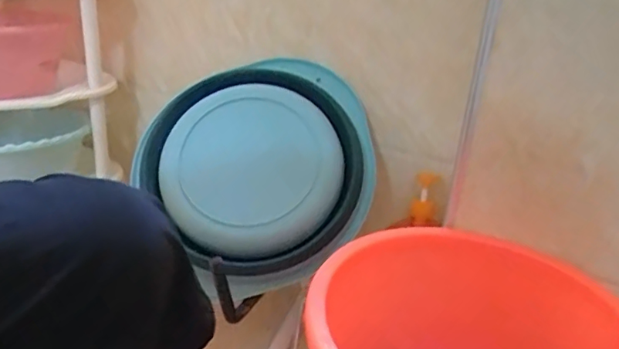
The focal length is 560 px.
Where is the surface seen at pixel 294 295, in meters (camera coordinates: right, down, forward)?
(-0.026, 0.212, 0.975)

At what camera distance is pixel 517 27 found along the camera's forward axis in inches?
23.48

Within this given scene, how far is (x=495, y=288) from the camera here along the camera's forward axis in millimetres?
628

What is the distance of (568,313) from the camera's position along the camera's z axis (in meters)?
0.576

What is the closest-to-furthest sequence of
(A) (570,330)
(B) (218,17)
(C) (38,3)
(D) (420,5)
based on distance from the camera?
(A) (570,330) → (D) (420,5) → (B) (218,17) → (C) (38,3)

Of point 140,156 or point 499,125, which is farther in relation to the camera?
point 140,156

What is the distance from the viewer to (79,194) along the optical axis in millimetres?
393

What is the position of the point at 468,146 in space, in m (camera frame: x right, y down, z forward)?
(0.186, -0.033, 0.650)

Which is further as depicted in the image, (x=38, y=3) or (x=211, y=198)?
(x=38, y=3)

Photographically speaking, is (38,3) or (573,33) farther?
(38,3)

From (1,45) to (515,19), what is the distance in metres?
0.903

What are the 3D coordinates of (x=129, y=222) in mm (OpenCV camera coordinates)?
(-130, 35, 400)

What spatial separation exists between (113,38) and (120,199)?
0.824 m

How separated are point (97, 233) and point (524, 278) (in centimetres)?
44.6

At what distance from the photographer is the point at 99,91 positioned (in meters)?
1.055

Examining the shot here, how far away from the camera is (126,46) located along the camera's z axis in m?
1.119

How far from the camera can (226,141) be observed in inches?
34.14

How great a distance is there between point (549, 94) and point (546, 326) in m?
0.250

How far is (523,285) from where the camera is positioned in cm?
60.9

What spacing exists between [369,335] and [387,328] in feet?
0.088

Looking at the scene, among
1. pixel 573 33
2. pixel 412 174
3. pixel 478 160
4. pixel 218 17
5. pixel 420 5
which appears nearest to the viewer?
pixel 573 33

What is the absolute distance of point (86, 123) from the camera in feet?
3.628

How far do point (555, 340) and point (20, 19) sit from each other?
1.135m
